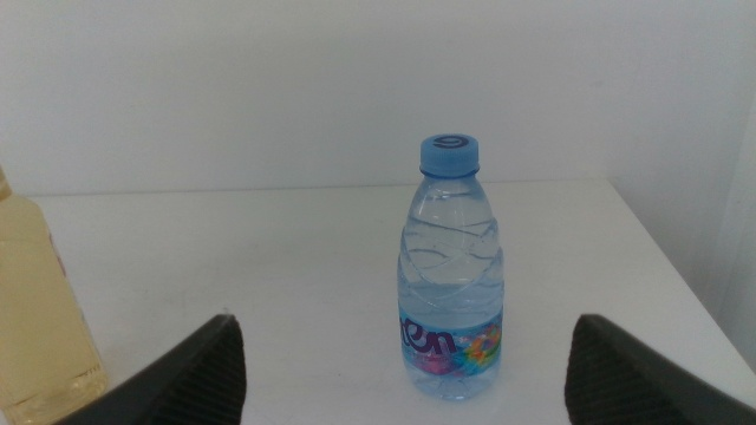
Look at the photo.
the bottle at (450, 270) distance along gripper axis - 6.7 inches.
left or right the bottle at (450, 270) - Right.
